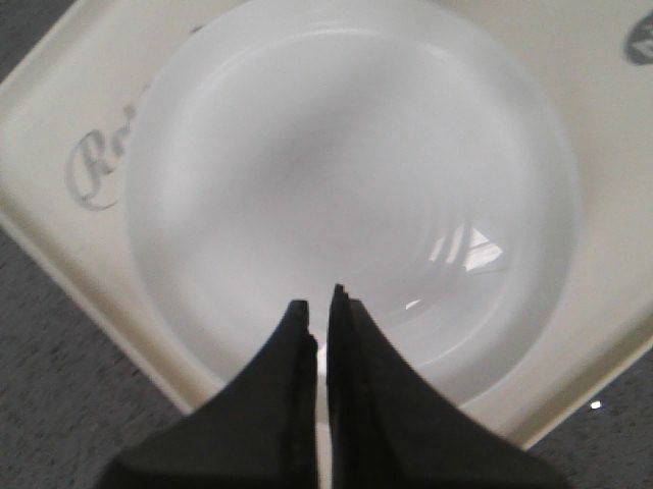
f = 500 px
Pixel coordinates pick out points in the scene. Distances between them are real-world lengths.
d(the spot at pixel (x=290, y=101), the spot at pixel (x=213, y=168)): 4.5 cm.
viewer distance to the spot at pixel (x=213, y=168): 22.2 cm.
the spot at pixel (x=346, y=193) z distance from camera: 21.9 cm.
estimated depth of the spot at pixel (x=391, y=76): 21.5 cm.
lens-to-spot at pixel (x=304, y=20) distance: 21.1 cm.
